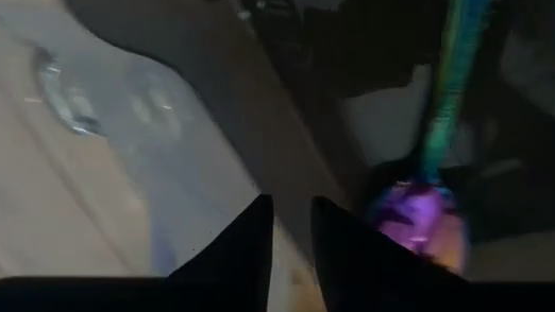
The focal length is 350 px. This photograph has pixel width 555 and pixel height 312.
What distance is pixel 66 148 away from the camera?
0.673 feet

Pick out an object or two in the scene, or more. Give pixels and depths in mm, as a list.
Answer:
- iridescent spoon (420, 211): 159 mm

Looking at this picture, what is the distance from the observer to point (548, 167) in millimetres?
149

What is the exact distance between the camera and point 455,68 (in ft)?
0.451

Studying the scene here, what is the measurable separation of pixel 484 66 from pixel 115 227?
9.05 inches

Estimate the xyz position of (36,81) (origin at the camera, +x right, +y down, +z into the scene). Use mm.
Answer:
(-134, -42, 185)

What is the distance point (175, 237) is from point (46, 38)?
0.442 feet

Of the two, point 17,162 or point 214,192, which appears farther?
point 17,162

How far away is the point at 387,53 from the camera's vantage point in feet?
0.460

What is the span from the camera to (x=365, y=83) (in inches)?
5.82

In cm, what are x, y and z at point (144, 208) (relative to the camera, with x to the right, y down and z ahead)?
(-8.5, 3.4, 21.6)

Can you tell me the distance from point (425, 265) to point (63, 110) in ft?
0.660

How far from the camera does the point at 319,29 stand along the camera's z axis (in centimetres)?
14.1

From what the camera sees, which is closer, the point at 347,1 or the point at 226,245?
the point at 226,245

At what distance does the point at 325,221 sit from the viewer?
8.7cm

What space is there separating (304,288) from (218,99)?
5.17 inches

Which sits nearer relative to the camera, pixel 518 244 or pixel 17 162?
pixel 518 244

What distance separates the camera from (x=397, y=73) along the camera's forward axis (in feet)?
0.469
